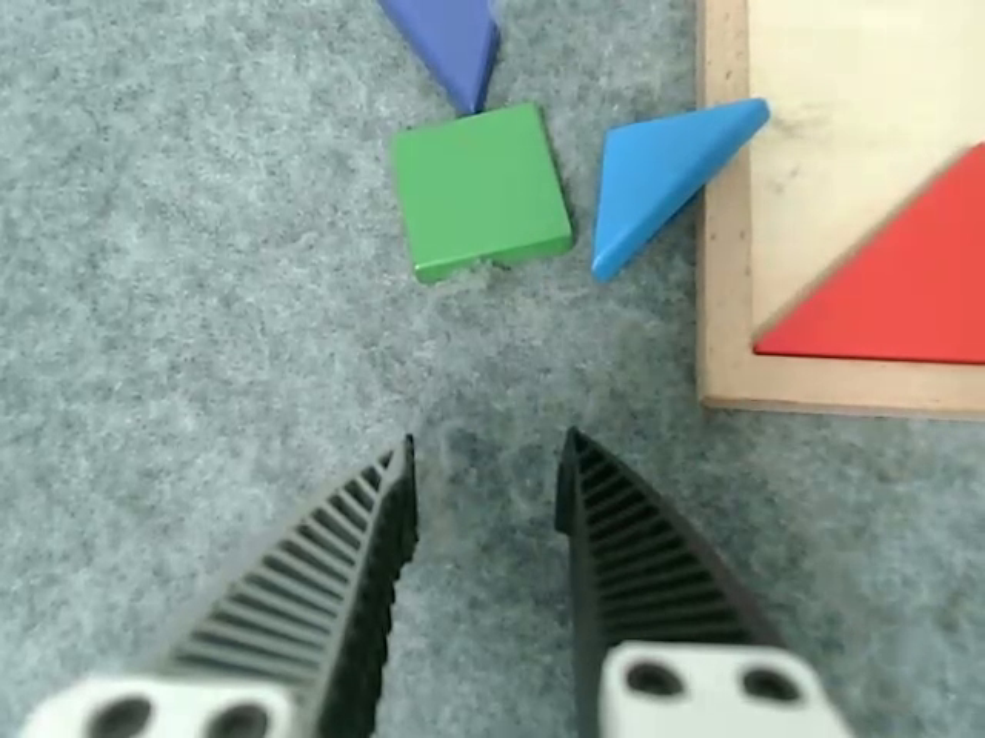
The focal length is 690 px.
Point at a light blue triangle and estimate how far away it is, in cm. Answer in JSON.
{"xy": [667, 179], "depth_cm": 14.6}
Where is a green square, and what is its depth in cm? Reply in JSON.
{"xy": [479, 188], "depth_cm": 15.4}
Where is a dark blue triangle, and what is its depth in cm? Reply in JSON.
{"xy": [447, 40], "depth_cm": 16.4}
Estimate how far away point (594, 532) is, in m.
0.104
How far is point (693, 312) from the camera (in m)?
0.154
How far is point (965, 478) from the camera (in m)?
0.142
